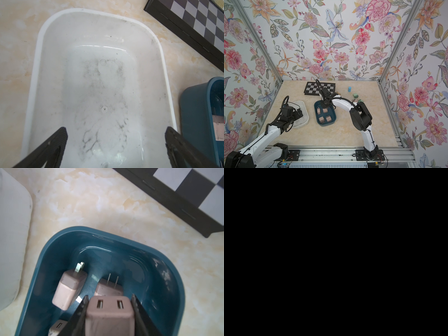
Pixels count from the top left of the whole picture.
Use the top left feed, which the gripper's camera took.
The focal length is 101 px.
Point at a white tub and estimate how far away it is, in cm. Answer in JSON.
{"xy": [83, 35], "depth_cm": 16.8}
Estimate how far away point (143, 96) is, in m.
0.190
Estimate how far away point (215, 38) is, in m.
0.261
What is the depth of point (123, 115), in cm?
17.9
